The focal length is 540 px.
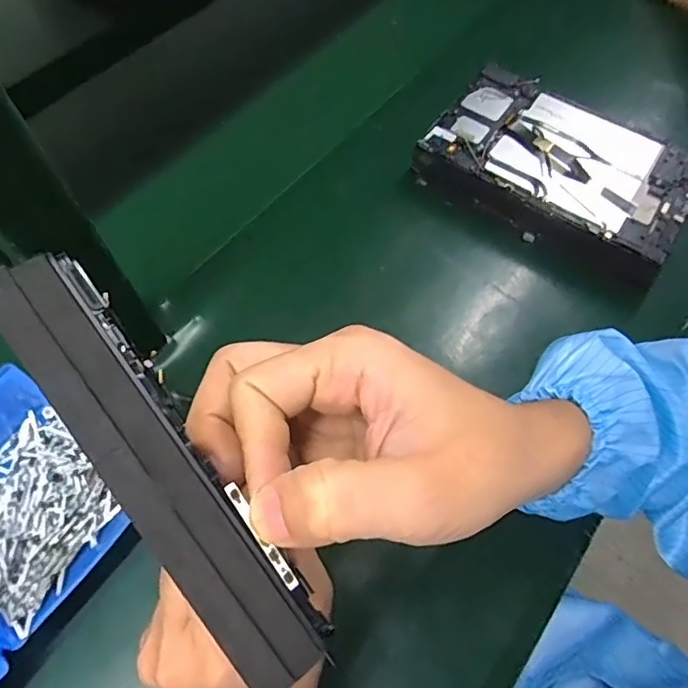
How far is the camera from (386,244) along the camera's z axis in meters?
0.51

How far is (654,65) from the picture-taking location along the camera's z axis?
0.61 metres

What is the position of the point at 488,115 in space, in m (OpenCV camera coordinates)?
(0.145, -0.230, 0.523)

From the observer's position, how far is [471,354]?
1.502ft

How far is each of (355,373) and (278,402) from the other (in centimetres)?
2.8

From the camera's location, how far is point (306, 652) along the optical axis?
0.544ft

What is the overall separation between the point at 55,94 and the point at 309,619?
2.108ft

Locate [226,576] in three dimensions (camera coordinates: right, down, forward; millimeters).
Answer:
(-34, 68, 163)

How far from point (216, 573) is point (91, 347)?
7.6cm

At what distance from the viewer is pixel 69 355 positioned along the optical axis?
161mm

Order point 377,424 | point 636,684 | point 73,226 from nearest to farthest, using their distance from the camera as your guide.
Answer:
point 377,424 < point 73,226 < point 636,684

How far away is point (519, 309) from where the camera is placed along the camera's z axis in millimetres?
478

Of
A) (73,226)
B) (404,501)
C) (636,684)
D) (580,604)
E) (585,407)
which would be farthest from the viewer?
(580,604)

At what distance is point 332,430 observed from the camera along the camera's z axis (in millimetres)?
215

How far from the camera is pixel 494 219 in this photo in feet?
1.67

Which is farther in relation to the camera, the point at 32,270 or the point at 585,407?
the point at 585,407

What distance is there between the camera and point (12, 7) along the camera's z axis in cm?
88.4

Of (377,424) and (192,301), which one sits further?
(192,301)

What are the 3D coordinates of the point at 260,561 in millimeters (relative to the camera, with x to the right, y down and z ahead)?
(-25, 66, 168)

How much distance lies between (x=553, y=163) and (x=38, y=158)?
0.42 m

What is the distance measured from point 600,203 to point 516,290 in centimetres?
10.7

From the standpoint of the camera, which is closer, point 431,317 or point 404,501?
point 404,501

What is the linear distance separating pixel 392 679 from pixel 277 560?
246mm
